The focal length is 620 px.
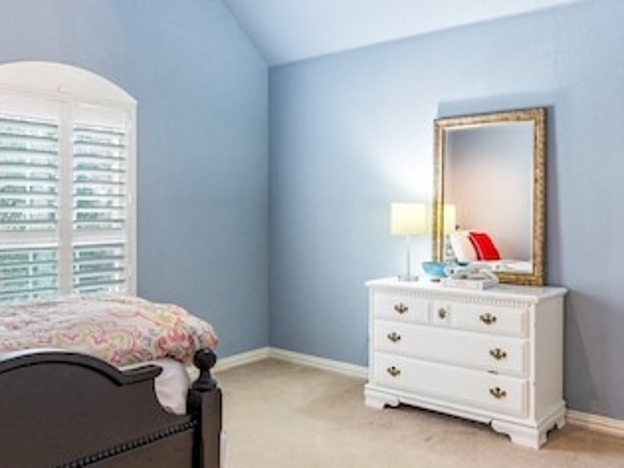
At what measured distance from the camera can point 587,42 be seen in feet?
11.2

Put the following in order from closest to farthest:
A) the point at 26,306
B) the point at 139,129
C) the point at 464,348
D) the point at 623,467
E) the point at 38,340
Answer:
the point at 38,340
the point at 26,306
the point at 623,467
the point at 464,348
the point at 139,129

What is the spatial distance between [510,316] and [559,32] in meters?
1.70

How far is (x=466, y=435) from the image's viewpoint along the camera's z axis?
11.2 feet

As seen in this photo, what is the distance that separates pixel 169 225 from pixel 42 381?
2915 mm

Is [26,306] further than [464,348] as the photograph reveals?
No

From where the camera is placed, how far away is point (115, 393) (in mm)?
1781

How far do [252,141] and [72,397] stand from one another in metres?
3.56

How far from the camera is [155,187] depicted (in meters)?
4.40

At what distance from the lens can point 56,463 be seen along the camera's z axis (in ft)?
5.45

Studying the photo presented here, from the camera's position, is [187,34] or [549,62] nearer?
[549,62]

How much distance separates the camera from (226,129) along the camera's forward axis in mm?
4832

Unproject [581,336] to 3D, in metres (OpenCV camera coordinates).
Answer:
(1.57, 0.59, 3.50)

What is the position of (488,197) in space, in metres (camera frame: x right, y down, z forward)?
(1.13, -0.24, 3.83)

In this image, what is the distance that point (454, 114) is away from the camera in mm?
4001

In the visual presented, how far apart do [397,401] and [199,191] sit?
2097 mm

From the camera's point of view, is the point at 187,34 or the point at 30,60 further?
the point at 187,34

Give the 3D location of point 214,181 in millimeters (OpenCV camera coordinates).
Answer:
(-728, -408, 4772)

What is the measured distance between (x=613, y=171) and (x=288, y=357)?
2.88 m

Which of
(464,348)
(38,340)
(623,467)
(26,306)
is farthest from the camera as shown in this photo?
(464,348)

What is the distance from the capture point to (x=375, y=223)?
4.52 meters

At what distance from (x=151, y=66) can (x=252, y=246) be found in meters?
1.60

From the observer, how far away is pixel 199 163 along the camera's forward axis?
4664 millimetres
